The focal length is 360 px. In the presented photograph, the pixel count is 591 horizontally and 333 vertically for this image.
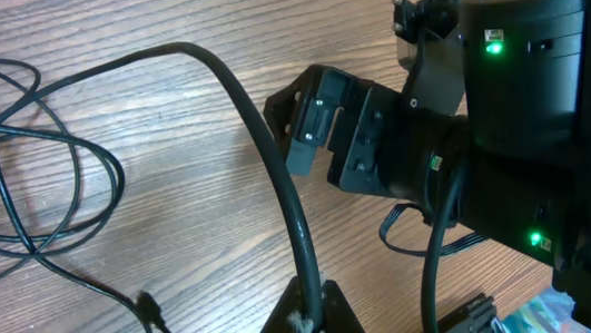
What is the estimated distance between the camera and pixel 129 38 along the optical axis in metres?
0.333

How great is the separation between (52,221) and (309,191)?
0.236m

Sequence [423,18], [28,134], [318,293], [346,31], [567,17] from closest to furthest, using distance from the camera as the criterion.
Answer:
[318,293] < [567,17] < [423,18] < [28,134] < [346,31]

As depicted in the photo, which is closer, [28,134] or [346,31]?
[28,134]

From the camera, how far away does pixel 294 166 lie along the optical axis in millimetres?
224

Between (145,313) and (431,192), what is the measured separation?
0.287 m

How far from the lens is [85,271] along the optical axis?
12.75 inches

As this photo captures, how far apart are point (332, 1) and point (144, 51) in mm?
207

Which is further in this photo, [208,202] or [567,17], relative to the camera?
[208,202]

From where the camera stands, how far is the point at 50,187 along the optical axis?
314 mm

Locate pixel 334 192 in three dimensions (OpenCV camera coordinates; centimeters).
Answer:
(4.5, 2.9, 41.0)

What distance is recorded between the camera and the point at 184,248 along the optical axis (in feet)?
1.158

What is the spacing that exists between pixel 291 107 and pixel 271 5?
18.6 cm

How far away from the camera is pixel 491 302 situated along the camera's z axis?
0.480m

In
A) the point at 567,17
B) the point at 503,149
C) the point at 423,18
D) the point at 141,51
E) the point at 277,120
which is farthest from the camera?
the point at 141,51

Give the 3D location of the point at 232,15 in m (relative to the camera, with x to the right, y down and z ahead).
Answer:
(-0.062, -0.151, 0.365)

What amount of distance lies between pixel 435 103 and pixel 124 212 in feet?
0.913

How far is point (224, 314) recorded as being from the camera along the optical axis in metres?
0.368

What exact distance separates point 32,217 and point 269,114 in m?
0.217

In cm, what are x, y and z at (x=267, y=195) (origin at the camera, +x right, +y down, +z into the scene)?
(-2.8, 3.0, 38.2)

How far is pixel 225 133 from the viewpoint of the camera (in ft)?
1.198

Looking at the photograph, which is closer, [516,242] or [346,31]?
[516,242]

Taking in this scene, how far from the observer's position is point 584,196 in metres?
0.123
